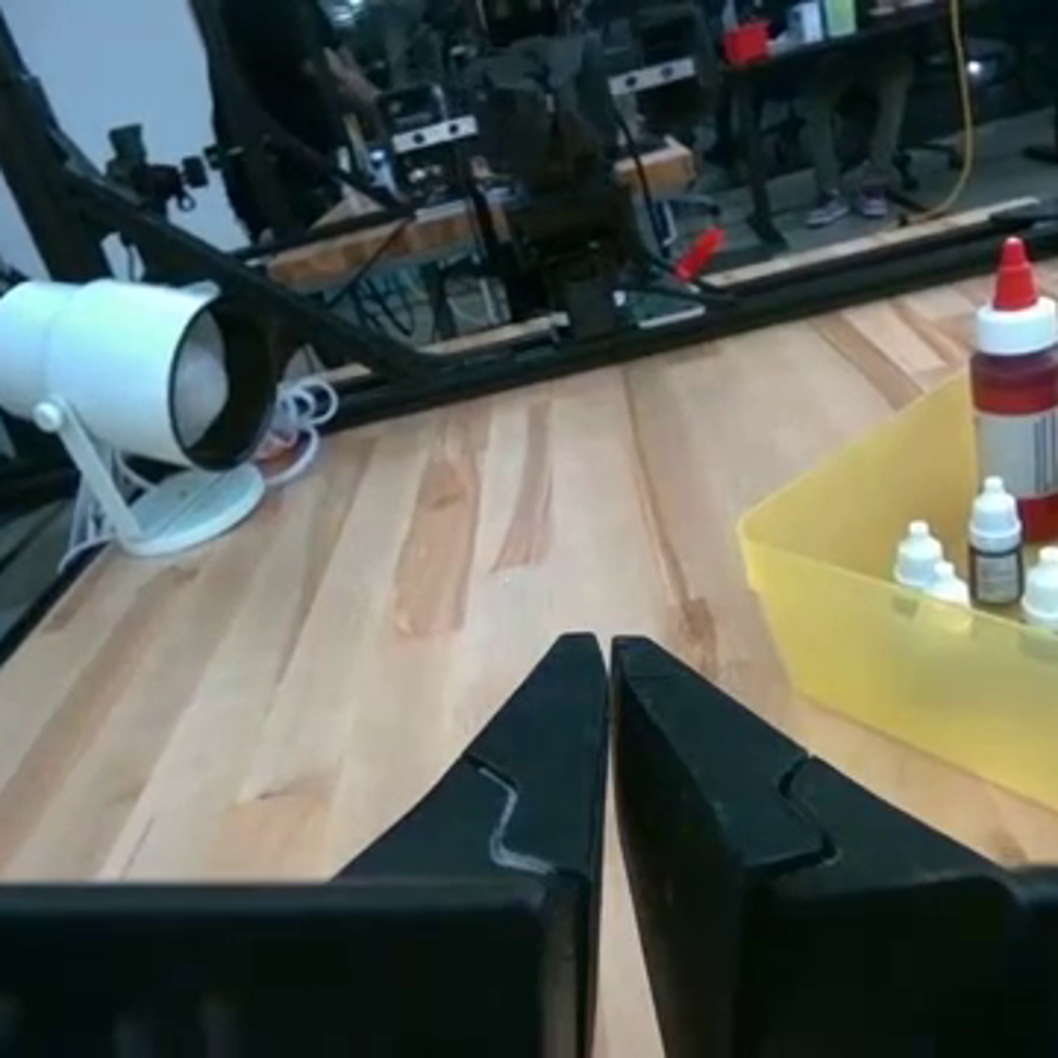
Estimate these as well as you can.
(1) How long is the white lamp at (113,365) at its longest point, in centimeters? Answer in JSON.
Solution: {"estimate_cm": 18.3}
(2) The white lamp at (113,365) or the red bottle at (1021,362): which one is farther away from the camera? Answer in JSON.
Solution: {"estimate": "white lamp"}
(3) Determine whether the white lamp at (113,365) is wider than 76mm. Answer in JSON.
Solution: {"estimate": true}
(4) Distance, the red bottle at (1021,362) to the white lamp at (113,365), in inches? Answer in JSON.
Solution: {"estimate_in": 18.3}
